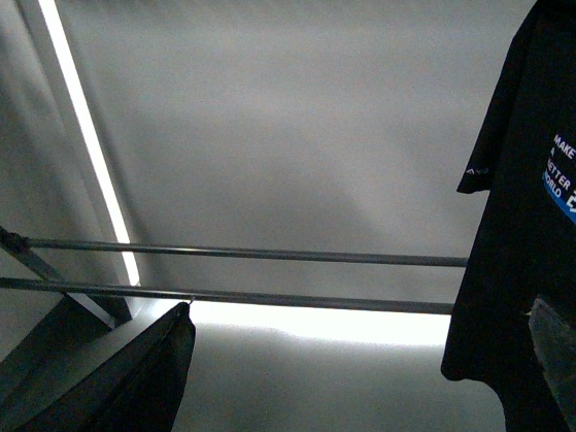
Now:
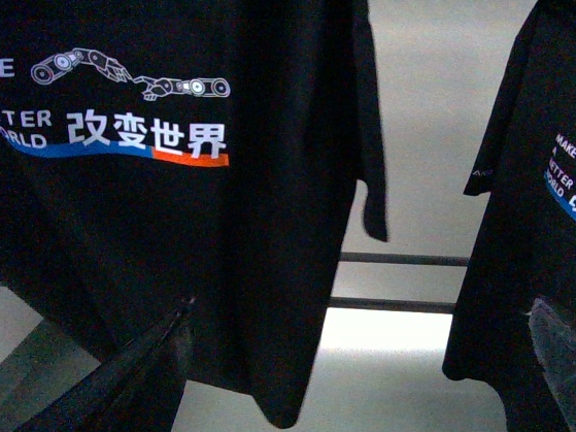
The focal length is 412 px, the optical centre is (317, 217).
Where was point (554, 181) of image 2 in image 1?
[552, 182]
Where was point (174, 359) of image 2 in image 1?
on the gripper
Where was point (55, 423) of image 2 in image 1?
on the gripper
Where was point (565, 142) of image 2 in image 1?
[562, 143]
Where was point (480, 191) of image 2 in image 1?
[475, 189]
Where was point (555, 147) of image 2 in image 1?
[553, 148]
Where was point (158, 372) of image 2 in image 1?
on the gripper
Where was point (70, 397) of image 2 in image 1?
on the gripper
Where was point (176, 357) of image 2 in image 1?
on the gripper
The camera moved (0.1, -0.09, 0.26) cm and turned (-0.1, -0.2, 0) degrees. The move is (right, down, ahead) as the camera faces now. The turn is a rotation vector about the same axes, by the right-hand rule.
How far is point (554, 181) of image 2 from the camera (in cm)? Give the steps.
In image 1: (552, 182)
Lens distortion: small
With the camera's turn undone = (552, 182) rotated by (0.1, 0.2, 0) degrees = (554, 181)
Disparity in x = 554 - 554 = 0 px, too small to triangulate
Estimated depth ≈ 53.5 cm
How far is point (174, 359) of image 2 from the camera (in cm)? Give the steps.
In image 1: it moves with the camera, so can't triangulate
Estimated depth ≈ 8.8 cm
